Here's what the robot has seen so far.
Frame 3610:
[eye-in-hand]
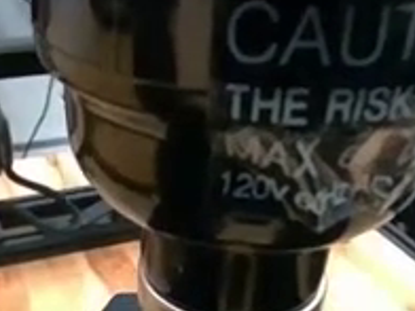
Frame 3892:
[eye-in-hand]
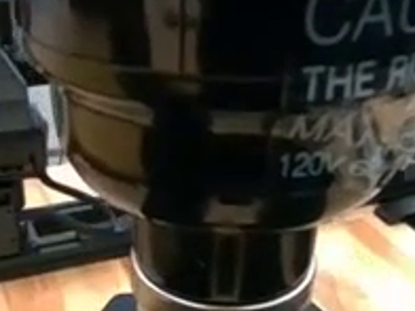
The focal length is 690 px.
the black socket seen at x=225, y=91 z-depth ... 5.8 cm
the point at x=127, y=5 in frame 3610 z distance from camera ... 5.6 cm
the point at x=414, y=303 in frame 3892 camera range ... 43.3 cm
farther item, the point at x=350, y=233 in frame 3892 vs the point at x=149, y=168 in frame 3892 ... The point at x=350, y=233 in frame 3892
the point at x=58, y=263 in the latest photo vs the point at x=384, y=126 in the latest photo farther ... The point at x=58, y=263 in the latest photo
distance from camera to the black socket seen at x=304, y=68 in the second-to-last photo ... 5.6 cm
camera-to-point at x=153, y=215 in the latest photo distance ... 6.6 cm
